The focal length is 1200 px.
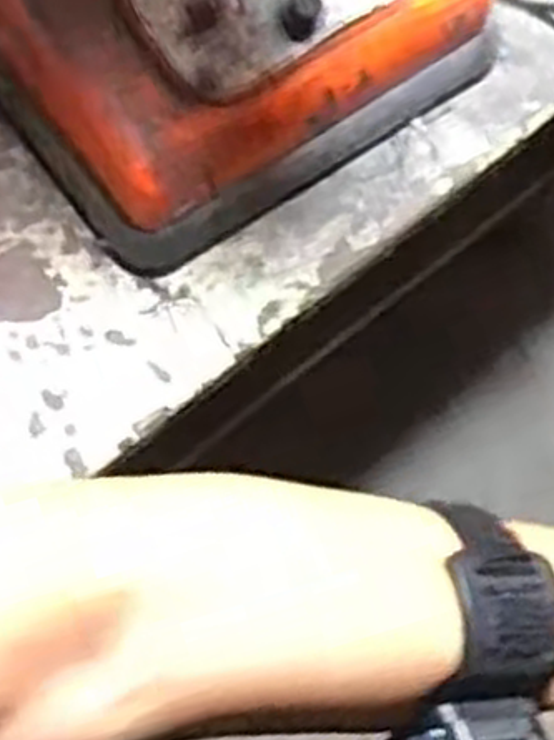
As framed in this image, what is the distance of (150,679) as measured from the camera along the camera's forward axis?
30.5cm

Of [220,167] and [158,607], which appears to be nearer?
[158,607]

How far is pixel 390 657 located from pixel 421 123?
0.850 feet

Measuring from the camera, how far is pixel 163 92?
43.7cm

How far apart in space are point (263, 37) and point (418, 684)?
0.783ft

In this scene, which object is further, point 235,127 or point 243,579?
point 235,127

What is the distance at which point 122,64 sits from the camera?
0.434m

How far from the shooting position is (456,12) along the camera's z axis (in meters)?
0.485

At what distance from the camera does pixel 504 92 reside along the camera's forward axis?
522mm

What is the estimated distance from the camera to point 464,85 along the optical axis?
0.515 metres

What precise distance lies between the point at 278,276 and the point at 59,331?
0.297 feet

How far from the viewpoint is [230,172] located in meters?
0.459

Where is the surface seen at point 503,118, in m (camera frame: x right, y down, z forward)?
(0.097, -0.109, 0.519)

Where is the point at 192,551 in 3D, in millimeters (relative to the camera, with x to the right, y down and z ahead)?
(-22, 46, 315)

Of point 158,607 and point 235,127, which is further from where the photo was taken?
point 235,127

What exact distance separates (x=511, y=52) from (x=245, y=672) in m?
0.324

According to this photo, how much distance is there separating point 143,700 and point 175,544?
0.125ft

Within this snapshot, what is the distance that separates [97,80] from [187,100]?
3.5 centimetres

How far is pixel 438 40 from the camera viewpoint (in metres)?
0.487

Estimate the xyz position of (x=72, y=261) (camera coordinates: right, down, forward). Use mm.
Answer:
(-83, -44, 478)

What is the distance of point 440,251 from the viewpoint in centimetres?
77.8
